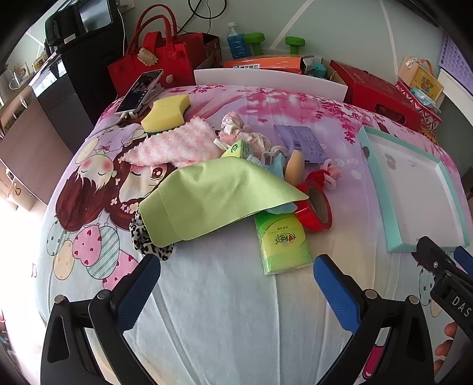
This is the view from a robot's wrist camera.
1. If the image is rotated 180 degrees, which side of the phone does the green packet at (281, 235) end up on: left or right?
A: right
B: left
B
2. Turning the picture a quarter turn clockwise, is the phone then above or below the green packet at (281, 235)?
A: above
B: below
A
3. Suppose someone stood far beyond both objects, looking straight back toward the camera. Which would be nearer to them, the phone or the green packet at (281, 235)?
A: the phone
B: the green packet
A
